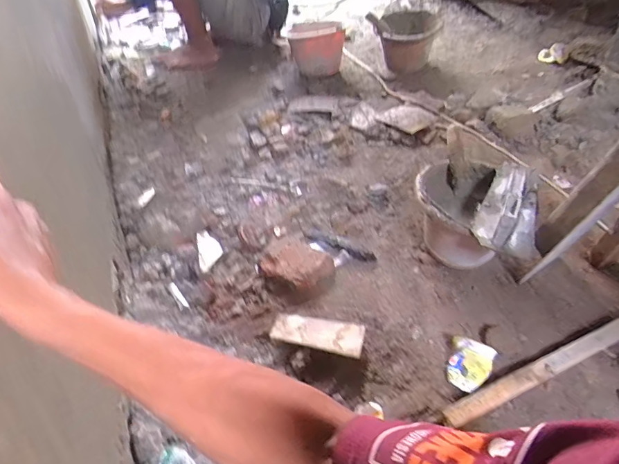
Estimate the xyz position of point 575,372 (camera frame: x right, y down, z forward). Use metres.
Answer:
(0.517, 0.274, 0.818)

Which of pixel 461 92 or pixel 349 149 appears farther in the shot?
pixel 461 92

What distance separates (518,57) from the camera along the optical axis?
183.1cm

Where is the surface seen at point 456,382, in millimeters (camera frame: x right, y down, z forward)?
(276, 283, 790)

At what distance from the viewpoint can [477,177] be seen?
1.033 metres

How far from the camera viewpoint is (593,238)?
3.514 feet

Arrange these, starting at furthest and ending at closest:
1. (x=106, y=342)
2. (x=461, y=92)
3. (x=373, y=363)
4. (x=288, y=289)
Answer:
(x=461, y=92) → (x=288, y=289) → (x=373, y=363) → (x=106, y=342)

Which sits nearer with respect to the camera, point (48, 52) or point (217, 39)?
point (48, 52)

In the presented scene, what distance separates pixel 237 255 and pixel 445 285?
1.645 ft

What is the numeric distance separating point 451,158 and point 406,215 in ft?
0.607

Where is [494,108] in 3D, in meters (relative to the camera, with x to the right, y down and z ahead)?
(0.673, -0.451, 1.536)

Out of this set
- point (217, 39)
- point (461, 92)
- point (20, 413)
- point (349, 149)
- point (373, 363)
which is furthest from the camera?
point (217, 39)

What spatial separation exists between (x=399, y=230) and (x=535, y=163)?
0.619 m

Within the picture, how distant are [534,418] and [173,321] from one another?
2.435 feet

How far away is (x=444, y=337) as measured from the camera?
0.856m

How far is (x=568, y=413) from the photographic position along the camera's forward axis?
2.614ft

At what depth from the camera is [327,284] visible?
37.20 inches

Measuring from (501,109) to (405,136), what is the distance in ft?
1.358

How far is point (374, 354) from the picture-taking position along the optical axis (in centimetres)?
85.2

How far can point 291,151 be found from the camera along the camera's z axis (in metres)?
1.361

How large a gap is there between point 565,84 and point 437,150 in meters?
0.721

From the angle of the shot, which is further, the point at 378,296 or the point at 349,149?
the point at 349,149

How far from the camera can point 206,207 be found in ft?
3.921
